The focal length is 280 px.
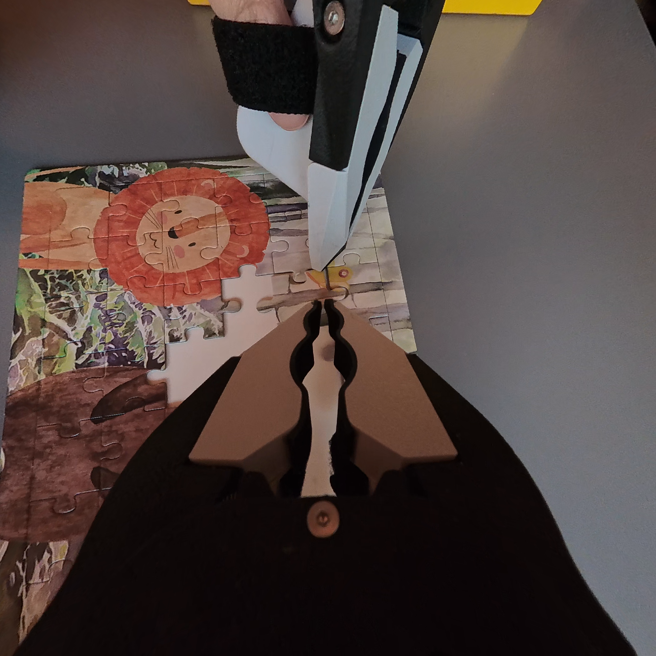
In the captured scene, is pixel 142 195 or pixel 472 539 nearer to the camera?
pixel 472 539

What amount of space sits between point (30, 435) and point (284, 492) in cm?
13.0

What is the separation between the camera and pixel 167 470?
62mm

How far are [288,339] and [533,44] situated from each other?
304 millimetres

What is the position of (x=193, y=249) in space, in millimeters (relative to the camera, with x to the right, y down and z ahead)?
(-80, -46, 163)

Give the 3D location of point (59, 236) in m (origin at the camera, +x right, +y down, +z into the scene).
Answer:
(-0.157, -0.053, 0.160)

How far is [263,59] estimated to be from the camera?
8.8 cm

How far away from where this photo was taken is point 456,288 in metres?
0.167

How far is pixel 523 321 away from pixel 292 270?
14.1 centimetres

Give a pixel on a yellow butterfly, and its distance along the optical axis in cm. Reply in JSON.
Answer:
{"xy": [337, 275], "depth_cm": 16.5}

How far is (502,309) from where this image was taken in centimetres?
16.5

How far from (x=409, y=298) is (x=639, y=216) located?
171 millimetres

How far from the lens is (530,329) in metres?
0.163

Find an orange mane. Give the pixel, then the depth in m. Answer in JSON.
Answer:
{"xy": [181, 237], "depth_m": 0.164}

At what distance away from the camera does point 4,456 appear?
135 millimetres

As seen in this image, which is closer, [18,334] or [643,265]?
[18,334]

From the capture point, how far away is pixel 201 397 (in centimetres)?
8.0

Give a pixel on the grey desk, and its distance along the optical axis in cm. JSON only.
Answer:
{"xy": [532, 248], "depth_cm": 17.5}

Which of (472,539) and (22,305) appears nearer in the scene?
(472,539)

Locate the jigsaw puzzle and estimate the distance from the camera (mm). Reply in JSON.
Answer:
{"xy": [106, 319], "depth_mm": 152}

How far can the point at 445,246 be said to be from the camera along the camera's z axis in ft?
0.566
